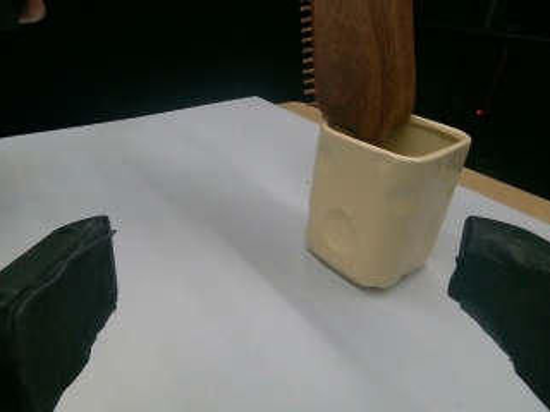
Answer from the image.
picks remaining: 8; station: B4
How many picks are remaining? There are 8 picks remaining.
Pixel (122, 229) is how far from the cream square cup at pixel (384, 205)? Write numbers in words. Twenty-two centimetres
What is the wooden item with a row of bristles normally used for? It is normally used for brushing hair.
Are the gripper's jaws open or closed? The gripper's jaws are open.
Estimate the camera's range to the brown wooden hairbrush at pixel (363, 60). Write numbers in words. Twenty-four centimetres
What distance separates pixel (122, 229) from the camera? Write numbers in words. Thirty-three centimetres
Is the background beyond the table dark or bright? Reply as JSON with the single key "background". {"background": "dark"}
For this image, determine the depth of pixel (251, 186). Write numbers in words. Forty centimetres
